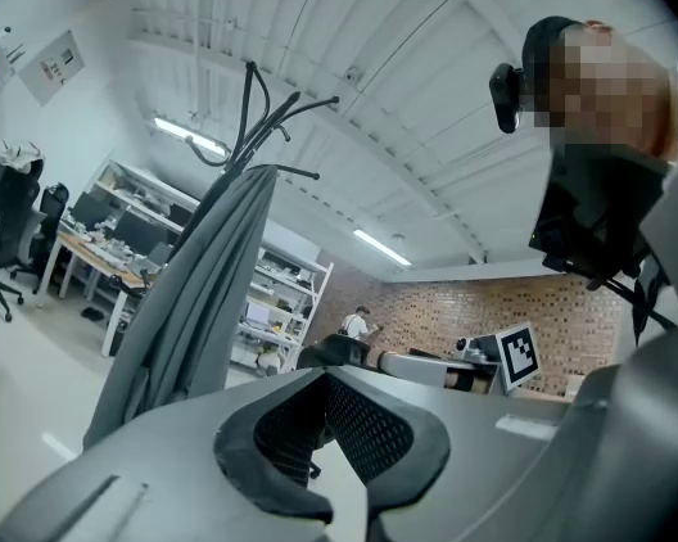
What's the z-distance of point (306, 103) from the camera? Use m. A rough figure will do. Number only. 1.4
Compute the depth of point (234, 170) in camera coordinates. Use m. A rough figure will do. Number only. 0.4
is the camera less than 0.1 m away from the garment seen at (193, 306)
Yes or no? No
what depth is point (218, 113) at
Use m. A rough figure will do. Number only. 1.8
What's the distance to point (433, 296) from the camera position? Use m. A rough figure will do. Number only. 3.2
